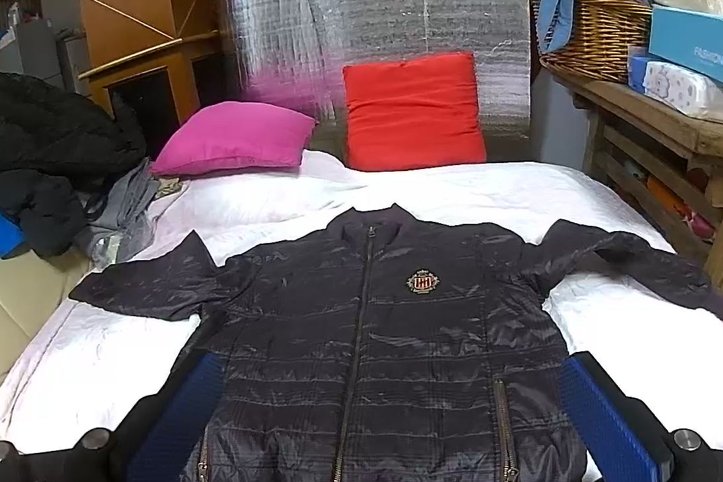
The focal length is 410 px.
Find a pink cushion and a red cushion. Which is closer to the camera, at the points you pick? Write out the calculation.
Pink cushion: at (232, 134), depth ≈ 92.8 cm
Red cushion: at (411, 113), depth ≈ 115.6 cm
Depths: 92.8 < 115.6
Closer to the camera: pink cushion
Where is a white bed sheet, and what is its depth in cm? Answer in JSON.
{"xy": [88, 364], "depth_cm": 52.4}
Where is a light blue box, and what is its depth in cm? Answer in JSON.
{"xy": [708, 39], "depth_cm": 47.3}
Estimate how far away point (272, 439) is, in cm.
38.9
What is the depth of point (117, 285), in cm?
69.6
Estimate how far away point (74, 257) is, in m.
0.76
